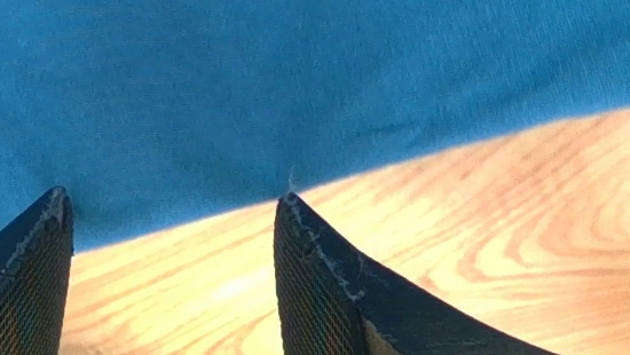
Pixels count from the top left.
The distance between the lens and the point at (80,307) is 209 mm.
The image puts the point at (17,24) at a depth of 135 mm.
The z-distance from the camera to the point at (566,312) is 181 mm.
